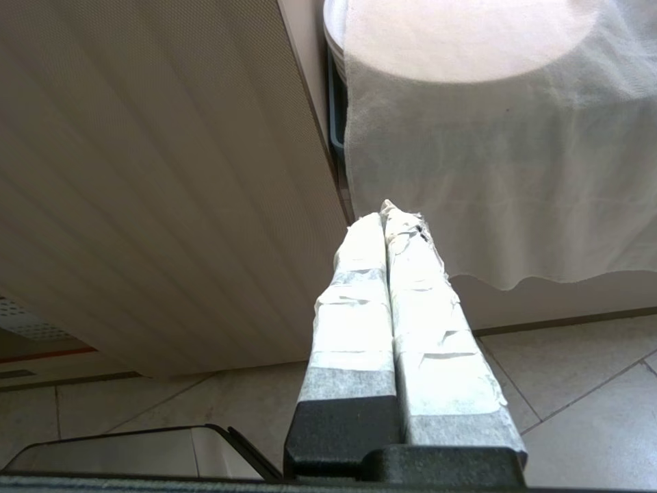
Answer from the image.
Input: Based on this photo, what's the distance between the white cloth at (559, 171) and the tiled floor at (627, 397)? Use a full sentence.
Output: The tiled floor at (627, 397) lies at a distance from the white cloth at (559, 171) of about 43.3 cm.
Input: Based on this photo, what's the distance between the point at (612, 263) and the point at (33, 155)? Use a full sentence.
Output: The point at (33, 155) lies at a distance from the point at (612, 263) of about 58.0 cm.
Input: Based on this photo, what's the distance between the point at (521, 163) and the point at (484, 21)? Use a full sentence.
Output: The point at (484, 21) lies at a distance from the point at (521, 163) of about 12.6 cm.
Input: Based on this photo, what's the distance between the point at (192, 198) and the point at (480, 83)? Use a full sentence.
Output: The point at (480, 83) lies at a distance from the point at (192, 198) of about 24.9 cm.
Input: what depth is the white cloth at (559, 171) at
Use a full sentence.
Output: In camera coordinates, the white cloth at (559, 171) has a depth of 37.4 cm.
